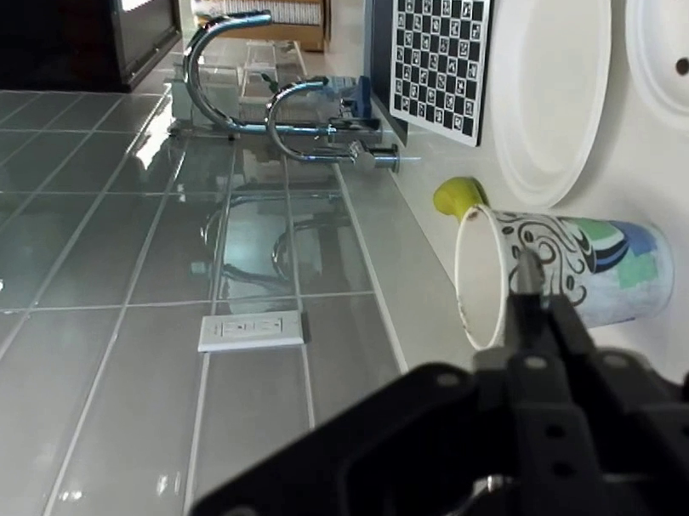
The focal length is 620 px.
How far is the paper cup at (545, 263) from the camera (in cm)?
38.4
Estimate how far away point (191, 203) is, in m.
1.05
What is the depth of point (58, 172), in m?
1.12
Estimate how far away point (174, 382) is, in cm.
63.5
